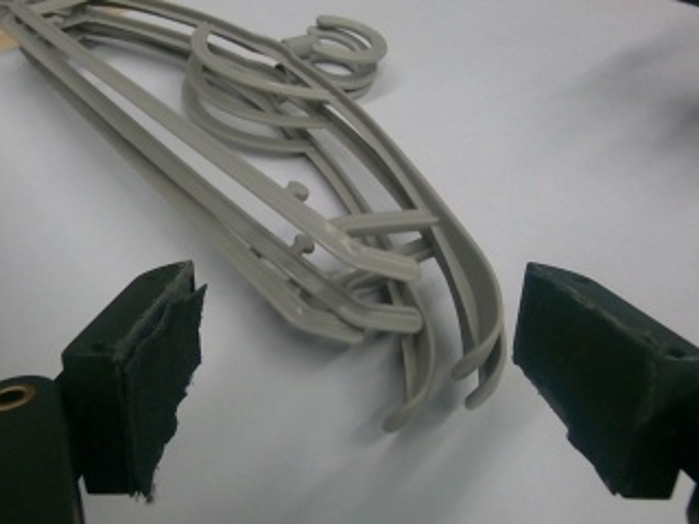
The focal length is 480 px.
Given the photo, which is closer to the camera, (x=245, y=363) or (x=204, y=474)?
(x=204, y=474)

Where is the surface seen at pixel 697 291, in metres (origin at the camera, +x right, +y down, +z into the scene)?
(0.168, 0.014, 0.240)

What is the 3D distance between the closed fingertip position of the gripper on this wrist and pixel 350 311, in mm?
66

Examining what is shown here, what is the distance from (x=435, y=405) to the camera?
191mm

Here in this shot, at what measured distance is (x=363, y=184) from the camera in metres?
0.27

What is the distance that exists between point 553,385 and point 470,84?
299 millimetres

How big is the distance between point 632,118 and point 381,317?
0.26 meters

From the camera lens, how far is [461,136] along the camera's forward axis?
305 mm

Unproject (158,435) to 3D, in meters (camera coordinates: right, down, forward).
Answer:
(-0.032, 0.029, 0.076)

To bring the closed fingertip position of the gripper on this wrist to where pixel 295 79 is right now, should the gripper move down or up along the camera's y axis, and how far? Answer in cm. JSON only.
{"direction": "up", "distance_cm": 11.2}

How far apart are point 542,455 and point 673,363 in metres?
0.13

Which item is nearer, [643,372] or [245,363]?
[643,372]

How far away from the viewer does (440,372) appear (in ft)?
0.66

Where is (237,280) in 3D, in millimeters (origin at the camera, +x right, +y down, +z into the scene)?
(-53, 9, 221)

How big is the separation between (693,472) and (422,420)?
0.12m

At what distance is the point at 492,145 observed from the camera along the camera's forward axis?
0.990ft

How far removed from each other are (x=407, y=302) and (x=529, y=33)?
30.8 centimetres

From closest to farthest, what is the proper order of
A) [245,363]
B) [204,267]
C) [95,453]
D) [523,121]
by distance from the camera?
[95,453] < [245,363] < [204,267] < [523,121]

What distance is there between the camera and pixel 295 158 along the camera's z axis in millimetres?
280

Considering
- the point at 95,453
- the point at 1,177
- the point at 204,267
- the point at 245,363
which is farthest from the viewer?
the point at 1,177

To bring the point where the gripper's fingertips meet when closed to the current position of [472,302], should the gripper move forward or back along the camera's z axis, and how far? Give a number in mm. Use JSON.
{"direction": "forward", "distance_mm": 75}

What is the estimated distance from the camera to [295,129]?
278 millimetres

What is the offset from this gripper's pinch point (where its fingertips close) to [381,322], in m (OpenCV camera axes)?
(0.010, 0.015, 0.069)

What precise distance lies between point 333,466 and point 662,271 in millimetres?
191

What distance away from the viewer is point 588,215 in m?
0.27

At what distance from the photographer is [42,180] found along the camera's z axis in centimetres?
25.3

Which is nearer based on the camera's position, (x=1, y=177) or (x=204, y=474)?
(x=204, y=474)
